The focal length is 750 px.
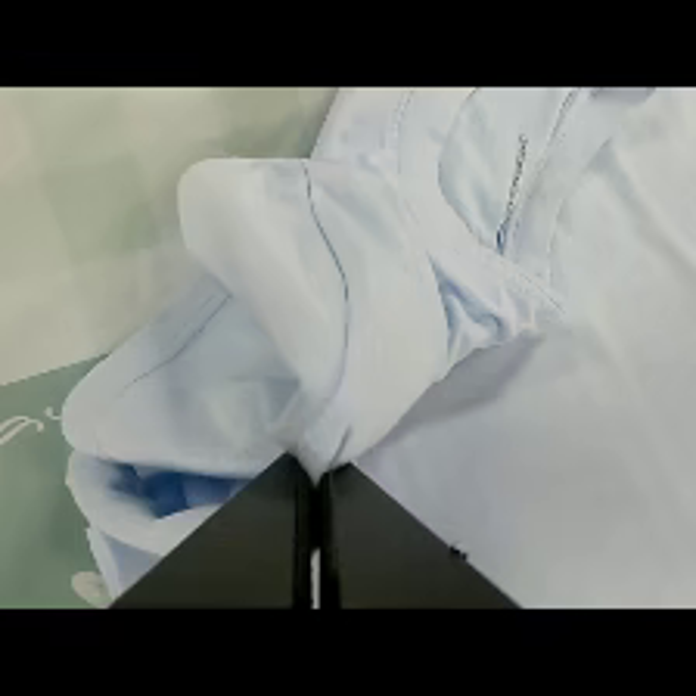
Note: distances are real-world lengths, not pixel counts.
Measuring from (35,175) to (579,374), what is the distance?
0.278m

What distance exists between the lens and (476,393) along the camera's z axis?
375 mm

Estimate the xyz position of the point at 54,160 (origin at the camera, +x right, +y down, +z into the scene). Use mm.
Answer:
(-111, -83, 308)

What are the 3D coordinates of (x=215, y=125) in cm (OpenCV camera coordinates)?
(-4.8, -10.3, 32.8)

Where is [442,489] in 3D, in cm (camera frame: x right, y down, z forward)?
(5.9, 6.4, 37.1)

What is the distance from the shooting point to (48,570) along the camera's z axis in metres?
0.314

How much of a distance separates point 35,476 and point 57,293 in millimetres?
77

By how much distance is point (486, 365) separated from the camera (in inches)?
14.71

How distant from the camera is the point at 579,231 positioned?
15.18 inches

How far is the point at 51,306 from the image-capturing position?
1.019 ft

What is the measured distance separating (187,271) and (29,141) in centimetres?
8.2

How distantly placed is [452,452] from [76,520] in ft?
0.588

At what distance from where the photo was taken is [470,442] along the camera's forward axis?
1.230 feet

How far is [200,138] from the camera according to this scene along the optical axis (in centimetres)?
32.6

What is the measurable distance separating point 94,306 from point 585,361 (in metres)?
0.246

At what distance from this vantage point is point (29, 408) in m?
0.309

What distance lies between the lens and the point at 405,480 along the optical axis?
36.6cm
